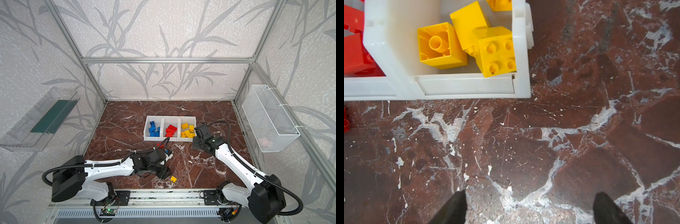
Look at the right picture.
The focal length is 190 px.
Report the horizontal and vertical correction that brings the gripper in line with the bins near (x=465, y=87). Give it in centimetres. Answer: Left by 5.7 cm, up by 0.6 cm
Ignoring left-right and up-down, how far ahead of the fingers along the tool axis is the bins near (x=465, y=87)? Give it in centimetres. Answer: Around 10.5 cm
